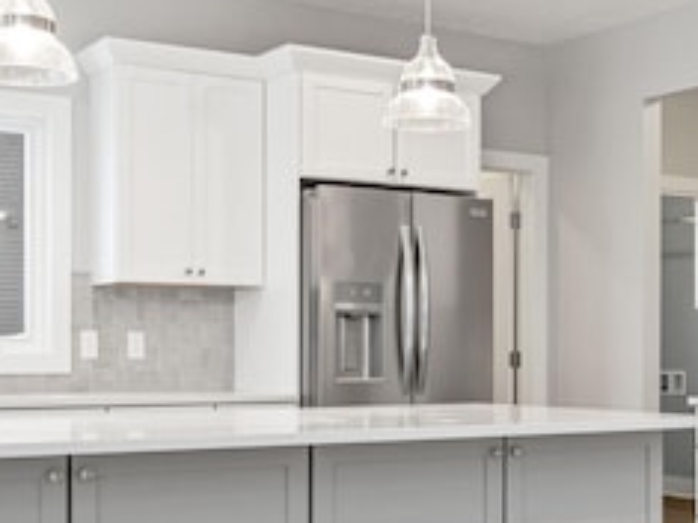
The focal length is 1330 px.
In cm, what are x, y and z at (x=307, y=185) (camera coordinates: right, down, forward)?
(-17, -32, 571)

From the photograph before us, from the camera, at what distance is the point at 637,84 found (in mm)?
6457

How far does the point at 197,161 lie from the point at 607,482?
8.52ft

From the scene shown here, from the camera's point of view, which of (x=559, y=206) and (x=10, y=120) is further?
(x=559, y=206)

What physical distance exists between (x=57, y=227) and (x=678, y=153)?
401cm

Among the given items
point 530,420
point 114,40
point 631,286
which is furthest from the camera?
point 631,286

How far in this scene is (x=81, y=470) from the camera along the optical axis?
9.50 feet

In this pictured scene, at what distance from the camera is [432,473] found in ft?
11.0

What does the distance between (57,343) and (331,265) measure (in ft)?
3.85

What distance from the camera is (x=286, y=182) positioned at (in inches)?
223

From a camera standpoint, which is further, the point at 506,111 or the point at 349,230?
the point at 506,111

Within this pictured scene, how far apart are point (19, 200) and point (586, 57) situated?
9.62ft

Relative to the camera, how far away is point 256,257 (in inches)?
226

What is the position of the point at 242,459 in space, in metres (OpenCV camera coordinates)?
(-0.25, 0.46, 3.07)

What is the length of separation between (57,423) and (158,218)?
2.50 meters

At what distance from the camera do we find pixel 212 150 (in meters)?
5.66

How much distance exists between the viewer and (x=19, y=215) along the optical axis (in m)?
5.64

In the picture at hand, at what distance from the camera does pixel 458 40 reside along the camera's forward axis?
6.83 metres

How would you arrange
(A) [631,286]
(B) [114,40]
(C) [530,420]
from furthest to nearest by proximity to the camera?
(A) [631,286] → (B) [114,40] → (C) [530,420]

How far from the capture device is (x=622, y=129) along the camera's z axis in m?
6.56

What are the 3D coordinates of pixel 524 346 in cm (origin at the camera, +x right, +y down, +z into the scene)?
(93, 45, 695)

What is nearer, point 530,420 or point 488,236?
point 530,420

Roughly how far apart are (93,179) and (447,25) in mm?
2031
